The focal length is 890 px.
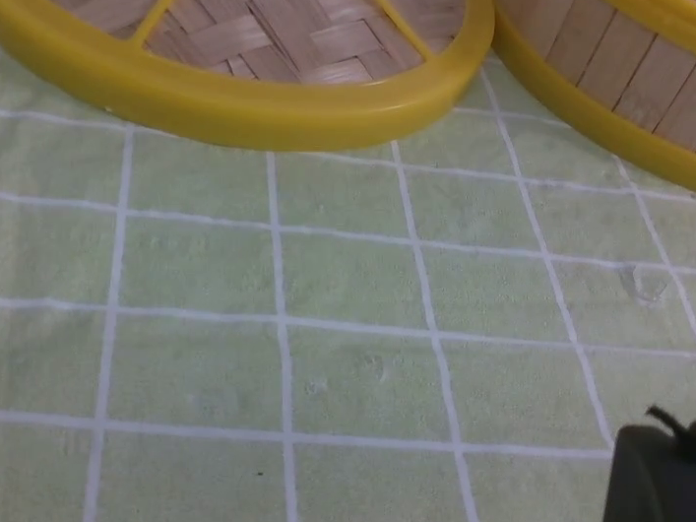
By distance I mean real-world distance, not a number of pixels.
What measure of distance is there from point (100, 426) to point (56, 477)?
0.02 metres

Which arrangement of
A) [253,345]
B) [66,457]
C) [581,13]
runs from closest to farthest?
[66,457] → [253,345] → [581,13]

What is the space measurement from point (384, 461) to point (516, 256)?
0.331ft

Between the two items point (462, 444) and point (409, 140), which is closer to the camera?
point (462, 444)

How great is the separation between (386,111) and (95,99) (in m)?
0.10

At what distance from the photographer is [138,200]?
276 mm

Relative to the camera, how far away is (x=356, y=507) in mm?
224

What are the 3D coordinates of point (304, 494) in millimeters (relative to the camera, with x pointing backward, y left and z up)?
(-222, 11, -59)

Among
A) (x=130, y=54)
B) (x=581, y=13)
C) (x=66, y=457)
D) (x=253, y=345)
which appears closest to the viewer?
(x=66, y=457)

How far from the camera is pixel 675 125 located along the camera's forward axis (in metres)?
0.34

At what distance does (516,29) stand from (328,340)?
0.19 meters

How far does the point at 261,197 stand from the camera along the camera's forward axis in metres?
0.29

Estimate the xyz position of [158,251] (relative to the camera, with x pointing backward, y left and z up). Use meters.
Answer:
(-0.264, 0.057, 0.003)

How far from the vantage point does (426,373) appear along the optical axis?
260mm

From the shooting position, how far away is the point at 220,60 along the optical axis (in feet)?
0.99

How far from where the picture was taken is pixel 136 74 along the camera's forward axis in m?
0.29

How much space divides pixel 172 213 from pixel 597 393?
0.14m

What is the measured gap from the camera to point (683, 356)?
0.962 ft

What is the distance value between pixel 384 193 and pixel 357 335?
6.6 centimetres

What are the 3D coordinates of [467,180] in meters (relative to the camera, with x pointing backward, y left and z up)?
(-0.326, -0.044, 0.029)

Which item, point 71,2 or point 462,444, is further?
point 71,2

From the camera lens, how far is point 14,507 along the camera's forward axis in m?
0.20

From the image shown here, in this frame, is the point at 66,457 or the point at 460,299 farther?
the point at 460,299
